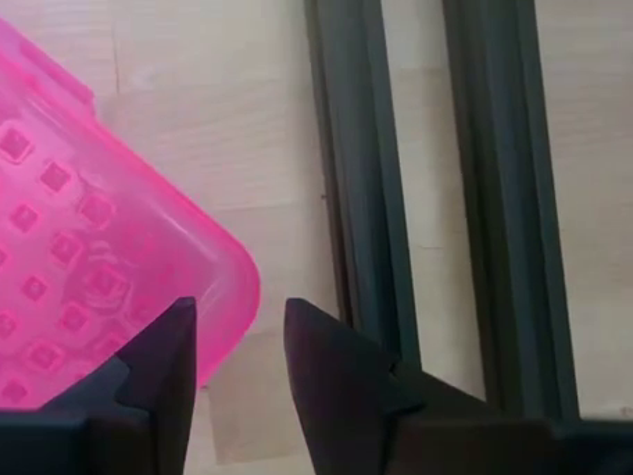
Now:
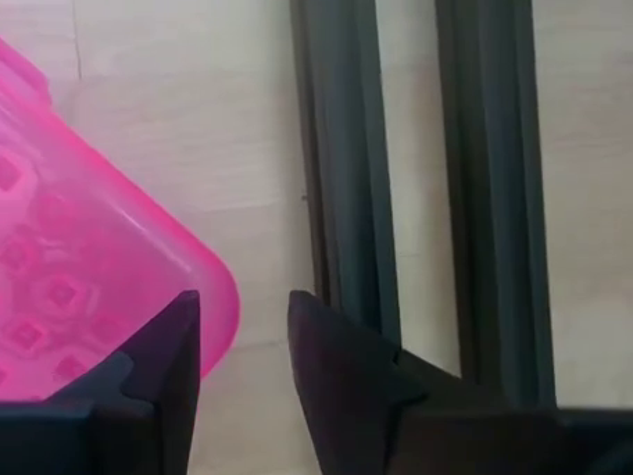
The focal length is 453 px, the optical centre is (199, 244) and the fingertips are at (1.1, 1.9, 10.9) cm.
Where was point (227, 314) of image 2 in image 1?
[249, 301]
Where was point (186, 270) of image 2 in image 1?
[215, 261]
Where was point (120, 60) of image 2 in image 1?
[157, 75]
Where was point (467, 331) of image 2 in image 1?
[485, 322]
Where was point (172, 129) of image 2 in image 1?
[204, 135]
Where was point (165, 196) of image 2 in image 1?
[198, 196]
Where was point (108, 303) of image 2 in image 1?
[146, 291]
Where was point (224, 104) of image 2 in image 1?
[250, 111]
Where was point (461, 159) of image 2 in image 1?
[474, 158]
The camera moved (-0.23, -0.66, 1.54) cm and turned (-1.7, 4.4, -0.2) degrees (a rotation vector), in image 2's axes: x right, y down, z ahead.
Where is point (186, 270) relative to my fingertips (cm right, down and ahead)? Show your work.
In image 1: (215, 261)
Lens distortion: small
With the camera's turn undone = (215, 261) rotated by (1.7, -4.4, 0.2) degrees = (180, 248)
Parallax in y = 248 - 270 = -22 px
Pixels from centre = 248 - 244 = 4 px
Depth = (focal length * move down - pixels from centre * move ahead) / parallax = (453 * (-0.66) - 4 * 1.54) / (-22) = (-298.98 - 6.16) / (-22) = -305.14 / (-22) = 13.9 cm
Right of the camera = (x - centre x) * depth / focal length = (186 - 199) * 13.9 / 453 = -0.4 cm
Down from the camera = (y - centre y) * depth / focal length = (270 - 244) * 13.9 / 453 = 0.8 cm
Offset = (right, down, depth) - fingertips = (-0.4, 0.8, 13.9) - (1.1, 1.9, 10.9) = (-1.5, -1.1, 3.0) cm
Would closing now pinch that exact spot? no
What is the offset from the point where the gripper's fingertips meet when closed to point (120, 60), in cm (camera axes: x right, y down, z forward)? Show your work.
In image 1: (157, 75)
Lens distortion: small
With the camera's turn undone = (157, 75) rotated by (1.7, -4.4, 0.2) degrees = (122, 57)
Parallax in y = 57 - 60 = -3 px, too small to triangulate
Depth ~ 14.3 cm
Right of the camera = (x - centre x) * depth / focal length = (120 - 199) * 14.3 / 453 = -2.5 cm
Down from the camera = (y - centre y) * depth / focal length = (60 - 244) * 14.3 / 453 = -5.8 cm
Offset = (right, down, depth) - fingertips = (-2.5, -5.8, 14.3) - (1.1, 1.9, 10.9) = (-3.6, -7.7, 3.4) cm
Would closing now pinch that exact spot? no
